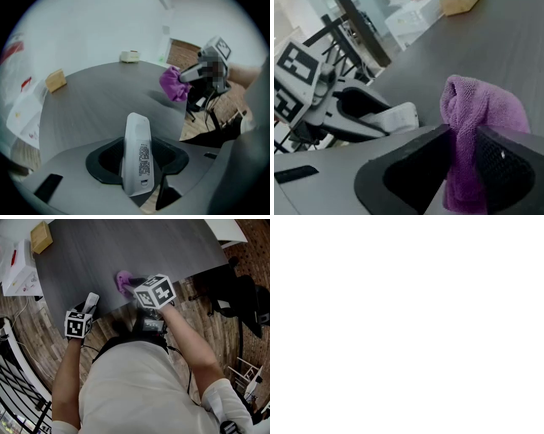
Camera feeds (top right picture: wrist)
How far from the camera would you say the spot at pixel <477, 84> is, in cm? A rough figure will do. I'd say 11cm.
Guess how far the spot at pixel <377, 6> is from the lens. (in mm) Around 3865mm.
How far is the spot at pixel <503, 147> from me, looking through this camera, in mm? Roughly 75mm.
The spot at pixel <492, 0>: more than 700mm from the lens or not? no
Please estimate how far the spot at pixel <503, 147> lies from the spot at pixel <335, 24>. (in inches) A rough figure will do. My estimate is 83in.
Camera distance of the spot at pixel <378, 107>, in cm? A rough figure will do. 30cm.
